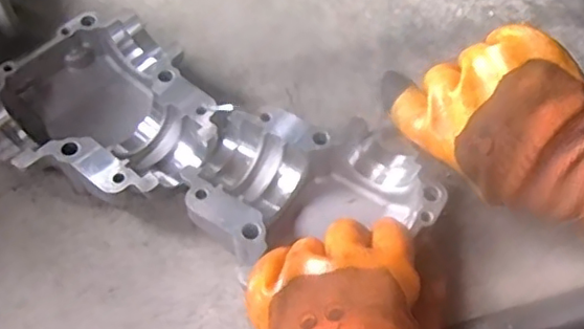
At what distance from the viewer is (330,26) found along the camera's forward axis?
52.4 centimetres

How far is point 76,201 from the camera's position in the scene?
434mm

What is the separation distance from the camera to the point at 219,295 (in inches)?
15.56

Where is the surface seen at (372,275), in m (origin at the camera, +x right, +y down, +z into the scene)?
(0.040, 0.055, 0.314)

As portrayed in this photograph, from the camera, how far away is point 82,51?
1.559 ft

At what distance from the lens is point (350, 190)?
1.399 feet

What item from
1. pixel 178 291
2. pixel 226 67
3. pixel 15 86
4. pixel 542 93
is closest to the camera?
pixel 542 93

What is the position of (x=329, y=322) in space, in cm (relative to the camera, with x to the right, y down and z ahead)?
(1.8, 7.8, 31.1)

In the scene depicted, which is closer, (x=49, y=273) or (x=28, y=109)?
(x=49, y=273)

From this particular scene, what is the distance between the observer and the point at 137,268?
0.407m

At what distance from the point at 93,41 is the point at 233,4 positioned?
12.4cm

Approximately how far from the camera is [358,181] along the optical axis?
1.395 feet

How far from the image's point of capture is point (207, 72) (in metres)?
0.494

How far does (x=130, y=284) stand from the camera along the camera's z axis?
0.402m

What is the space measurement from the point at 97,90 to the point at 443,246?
0.912 ft

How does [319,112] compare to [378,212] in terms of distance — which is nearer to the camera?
[378,212]

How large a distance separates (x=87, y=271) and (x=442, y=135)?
235mm

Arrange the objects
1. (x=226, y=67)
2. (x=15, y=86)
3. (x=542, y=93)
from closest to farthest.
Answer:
(x=542, y=93) < (x=15, y=86) < (x=226, y=67)

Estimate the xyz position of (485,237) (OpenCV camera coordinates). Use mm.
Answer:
(131, 49, 419)

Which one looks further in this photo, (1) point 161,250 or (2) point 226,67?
(2) point 226,67

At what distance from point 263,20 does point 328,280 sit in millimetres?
280

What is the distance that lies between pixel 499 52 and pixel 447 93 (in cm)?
3.7

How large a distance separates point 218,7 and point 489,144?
11.10 inches
